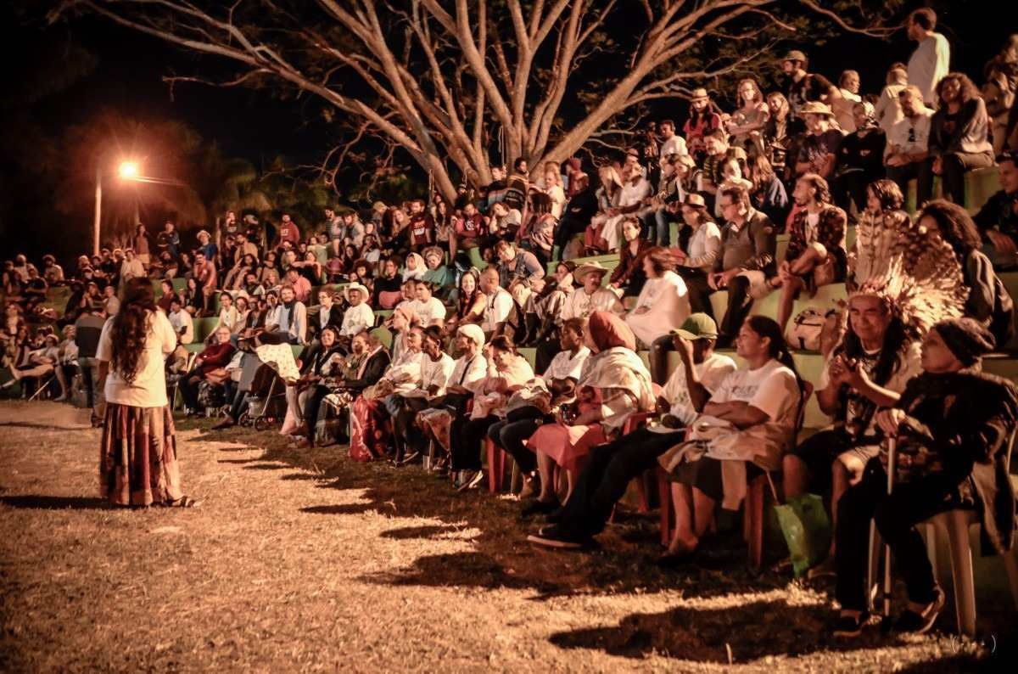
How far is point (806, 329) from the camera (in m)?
6.125
